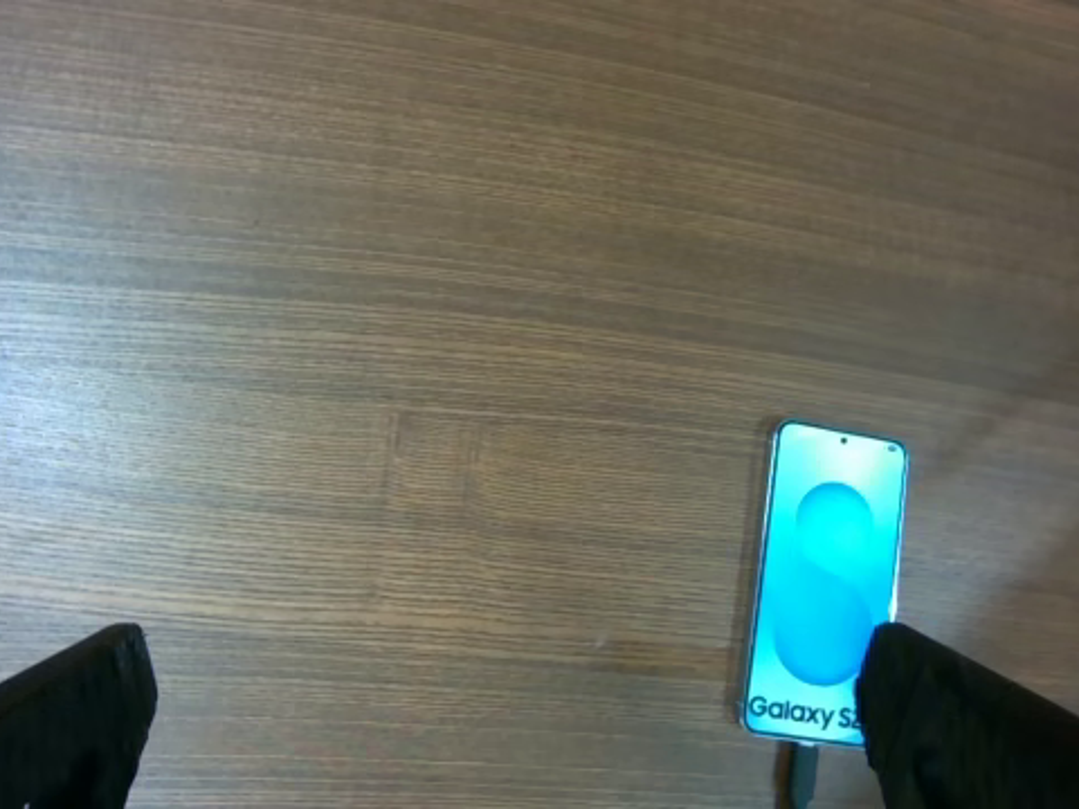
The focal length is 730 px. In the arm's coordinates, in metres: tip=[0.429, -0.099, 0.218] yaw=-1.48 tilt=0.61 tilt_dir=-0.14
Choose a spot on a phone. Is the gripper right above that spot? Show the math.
Phone: pixel (837, 470)
Spot straight below the gripper: (424, 554)
Gap right in the picture ≈ 0.196 m
Gap up in the picture ≈ 0.041 m
Picture right, in the arm's axes = (cos(yaw), sin(yaw)) = (cos(-1.48), sin(-1.48)) = (0.091, -0.996)
Picture up, in the arm's axes = (-sin(yaw), cos(yaw)) = (0.996, 0.091)
Move = gap right × picture right + gap up × picture up = 0.196 × (0.091, -0.996) + 0.041 × (0.996, 0.091) = (0.059, -0.191) m
New position = tip + move = (0.429, -0.099) + (0.059, -0.191) = (0.488, -0.290) m
Length of the move = √(0.059² + (-0.191)²) = 0.200 m
Lined up (within 0.02 m)? 0.200 ≥ 0.02, so no
